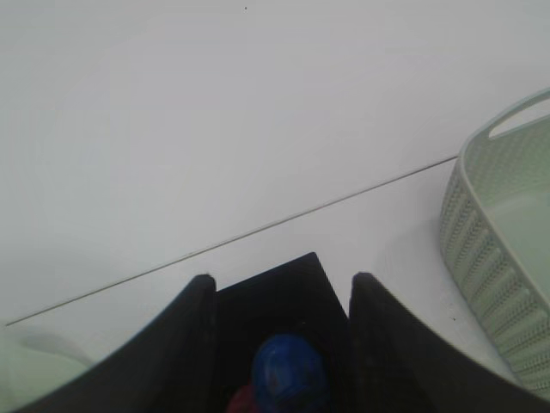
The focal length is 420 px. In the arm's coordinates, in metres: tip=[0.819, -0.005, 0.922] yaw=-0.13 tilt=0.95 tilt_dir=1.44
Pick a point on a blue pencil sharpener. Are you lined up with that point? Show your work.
Blue pencil sharpener: pixel (290, 374)
Spot straight below the gripper: (281, 378)
Gap right in the picture ≈ 0.005 m
Gap up in the picture ≈ 0.002 m
Picture right, in the arm's axes = (cos(yaw), sin(yaw)) = (cos(-0.13), sin(-0.13)) = (0.992, -0.130)
Picture up, in the arm's axes = (-sin(yaw), cos(yaw)) = (0.130, 0.992)
Move = gap right × picture right + gap up × picture up = 0.005 × (0.992, -0.130) + 0.002 × (0.130, 0.992) = (0.005, 0.001) m
Target = tip + move = (0.819, -0.005) + (0.005, 0.001) = (0.824, -0.004) m
Distance to move = √(0.005² + 0.001²) = 0.005 m
Lined up (within 0.02 m)? 0.005 < 0.02, so yes
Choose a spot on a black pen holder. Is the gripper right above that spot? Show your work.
Black pen holder: pixel (284, 297)
Spot straight below the gripper: (281, 378)
Gap right in the picture ≈ 0.001 m
Gap up in the picture ≈ 0.030 m
Picture right, in the arm's axes = (cos(yaw), sin(yaw)) = (cos(-0.13), sin(-0.13)) = (0.992, -0.130)
Picture up, in the arm's axes = (-sin(yaw), cos(yaw)) = (0.130, 0.992)
Move = gap right × picture right + gap up × picture up = 0.001 × (0.992, -0.130) + 0.030 × (0.130, 0.992) = (0.005, 0.030) m
Target = tip + move = (0.819, -0.005) + (0.005, 0.030) = (0.824, 0.025) m
Distance to move = √(0.005² + 0.030²) = 0.030 m
Lined up (within 0.02 m)? 0.030 ≥ 0.02, so no
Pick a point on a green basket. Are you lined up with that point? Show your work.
Green basket: pixel (498, 259)
Spot straight below the gripper: (281, 378)
Gap right in the picture ≈ 0.109 m
Gap up in the picture ≈ 0.051 m
Picture right, in the arm's axes = (cos(yaw), sin(yaw)) = (cos(-0.13), sin(-0.13)) = (0.992, -0.130)
Picture up, in the arm's axes = (-sin(yaw), cos(yaw)) = (0.130, 0.992)
Move = gap right × picture right + gap up × picture up = 0.109 × (0.992, -0.130) + 0.051 × (0.130, 0.992) = (0.115, 0.036) m
Target = tip + move = (0.819, -0.005) + (0.115, 0.036) = (0.934, 0.031) m
Distance to move = √(0.115² + 0.036²) = 0.121 m
Lined up (within 0.02 m)? 0.121 ≥ 0.02, so no
